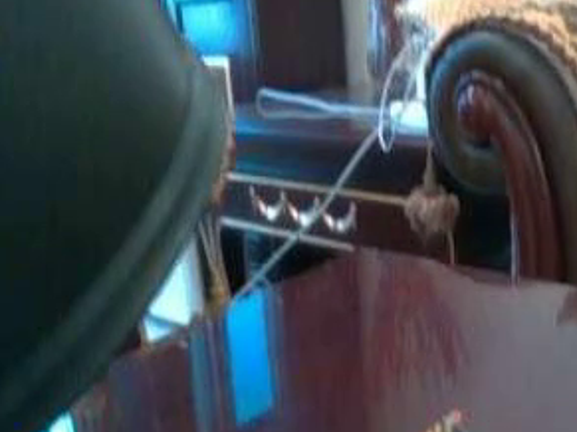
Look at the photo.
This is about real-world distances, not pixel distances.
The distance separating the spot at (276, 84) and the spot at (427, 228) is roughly 119.3 centimeters.
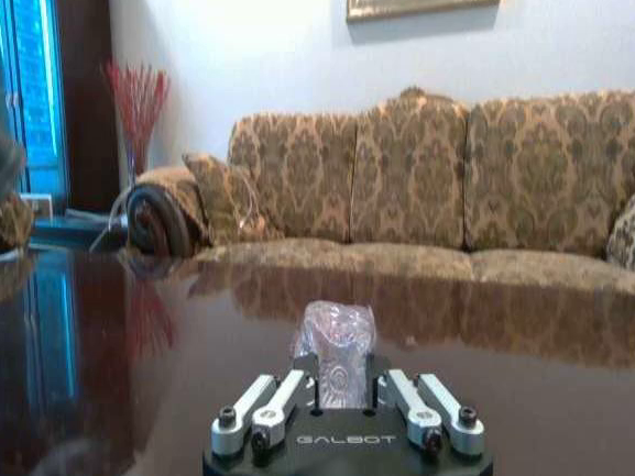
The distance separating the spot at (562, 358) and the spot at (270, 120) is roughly 181.1 centimeters.
